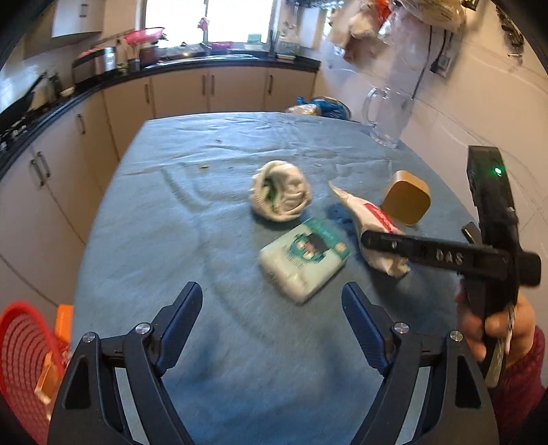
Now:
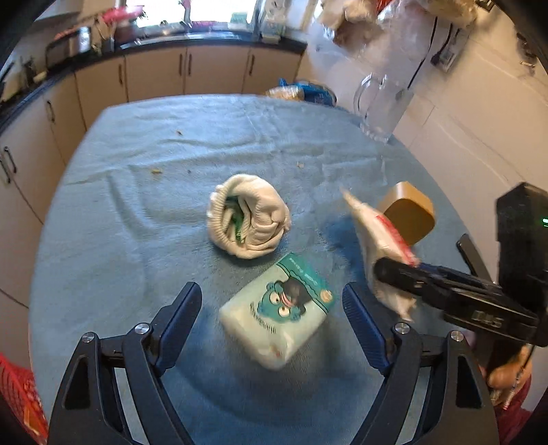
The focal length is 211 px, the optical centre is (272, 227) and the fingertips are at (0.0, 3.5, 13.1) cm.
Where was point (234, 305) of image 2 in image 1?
[271, 247]
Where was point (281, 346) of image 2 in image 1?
[307, 278]
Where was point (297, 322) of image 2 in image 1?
[318, 263]
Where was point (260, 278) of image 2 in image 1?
[290, 232]
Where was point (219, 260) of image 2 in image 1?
[258, 225]
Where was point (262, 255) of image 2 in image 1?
[291, 219]
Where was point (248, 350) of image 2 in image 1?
[281, 281]
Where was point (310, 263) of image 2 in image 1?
[327, 227]
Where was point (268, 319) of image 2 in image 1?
[296, 258]
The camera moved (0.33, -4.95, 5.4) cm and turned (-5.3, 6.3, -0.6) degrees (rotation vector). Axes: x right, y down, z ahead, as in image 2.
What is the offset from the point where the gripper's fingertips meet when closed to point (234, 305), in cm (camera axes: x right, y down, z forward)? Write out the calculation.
Match in image 1: (271, 247)
Lens distortion: small
With the camera's turn undone = (271, 247) rotated by (5.3, -6.3, 0.6) degrees = (248, 227)
Disparity in y = 227 - 305 = -78 px
Pixels from centre = 227 - 227 = 0 px
Depth = (focal length × move down - pixels from centre × move ahead) / disparity = (211 × (-4.95) - 0 × 5.4) / (-78) = (-1044.45 - 0) / (-78) = -1044.45 / (-78) = 13.4 cm
Right of the camera ≈ -2.5 cm
Down from the camera ≈ 5.2 cm
From the fingertips = (right, down, depth) - fingertips = (-2.5, 5.2, 13.4) - (0.0, 3.5, 13.1) = (-2.5, 1.7, 0.3) cm
Between the fingers? maybe
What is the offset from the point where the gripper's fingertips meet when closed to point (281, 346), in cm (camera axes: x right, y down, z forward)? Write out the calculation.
Match in image 1: (307, 278)
Lens distortion: too large to triangulate
Estimated depth ≈ 11.9 cm
Right of the camera ≈ 0.6 cm
Down from the camera ≈ 7.6 cm
From the fingertips = (right, down, depth) - fingertips = (0.6, 7.6, 11.9) - (0.0, 3.5, 13.1) = (0.6, 4.1, -1.2) cm
Between the fingers? no
